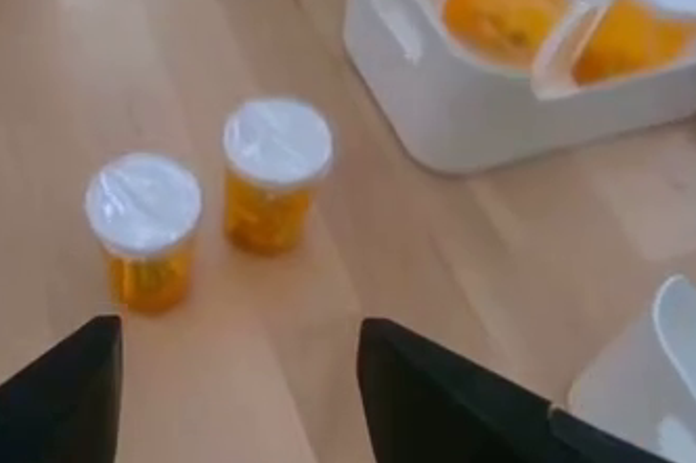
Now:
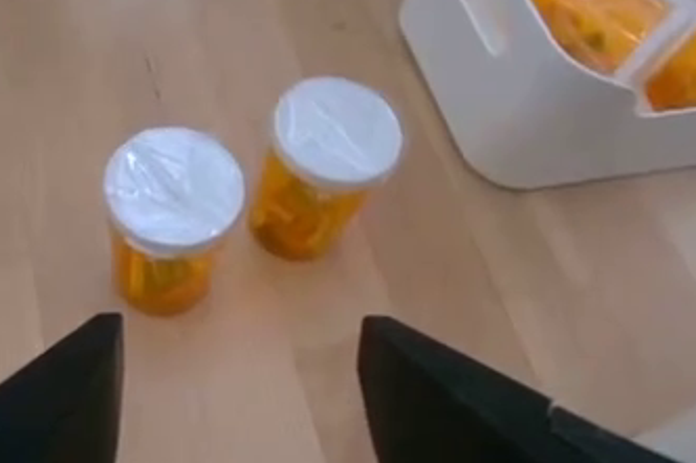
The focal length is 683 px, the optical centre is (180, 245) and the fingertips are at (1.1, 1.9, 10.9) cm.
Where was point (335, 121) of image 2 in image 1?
[273, 133]
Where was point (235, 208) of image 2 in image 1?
[195, 214]
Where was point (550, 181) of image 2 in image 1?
[482, 165]
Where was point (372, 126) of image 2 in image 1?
[304, 134]
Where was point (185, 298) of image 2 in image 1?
[171, 297]
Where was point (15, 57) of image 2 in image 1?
[11, 110]
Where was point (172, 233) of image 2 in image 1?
[145, 241]
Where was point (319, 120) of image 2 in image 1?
[260, 134]
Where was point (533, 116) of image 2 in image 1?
[453, 111]
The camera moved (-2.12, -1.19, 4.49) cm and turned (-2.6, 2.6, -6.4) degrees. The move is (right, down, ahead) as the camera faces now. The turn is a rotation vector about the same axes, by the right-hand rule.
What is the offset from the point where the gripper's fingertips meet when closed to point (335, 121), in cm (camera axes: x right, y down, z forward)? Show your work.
In image 1: (273, 133)
Lens distortion: small
With the camera's turn undone = (273, 133) rotated by (2.6, -2.6, 6.4) degrees = (256, 111)
Shift in x = 256 − 335 = -79 px
Pixels from centre = 256 − 180 = 76 px
Depth = (focal length × move right − pixels from centre × move ahead) ÷ shift = (683 × (-2.12) − 76 × 4.49) ÷ (-79) = (-1447.96 − 341.24) ÷ (-79) = -1789.2 ÷ (-79) = 22.6 cm
Right of the camera = (x − centre x) × depth ÷ focal length = (335 − 180) × 22.6 ÷ 683 = 5.1 cm
Down from the camera = (y − centre y) × depth ÷ focal length = (121 − 245) × 22.6 ÷ 683 = -4.1 cm
From the fingertips = (right, down, depth) − fingertips = (5.1, -4.1, 22.6) − (1.1, 1.9, 10.9) = (4.0, -6.0, 11.7) cm
Between the fingers? no
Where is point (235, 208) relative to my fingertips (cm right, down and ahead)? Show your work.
In image 1: (195, 214)
Lens distortion: small
With the camera's turn undone = (195, 214) rotated by (2.6, -2.6, 6.4) degrees = (169, 183)
Shift in x = 169 − 235 = -66 px
Pixels from centre = 169 − 180 = -11 px
Depth = (focal length × move right − pixels from centre × move ahead) ÷ shift = (683 × (-2.12) − (-11) × 4.49) ÷ (-66) = (-1447.96 − (-49.39)) ÷ (-66) = -1398.57 ÷ (-66) = 21.2 cm
Right of the camera = (x − centre x) × depth ÷ focal length = (235 − 180) × 21.2 ÷ 683 = 1.7 cm
Down from the camera = (y − centre y) × depth ÷ focal length = (208 − 245) × 21.2 ÷ 683 = -1.1 cm
From the fingertips = (right, down, depth) − fingertips = (1.7, -1.1, 21.2) − (1.1, 1.9, 10.9) = (0.6, -3.0, 10.3) cm
Between the fingers? no
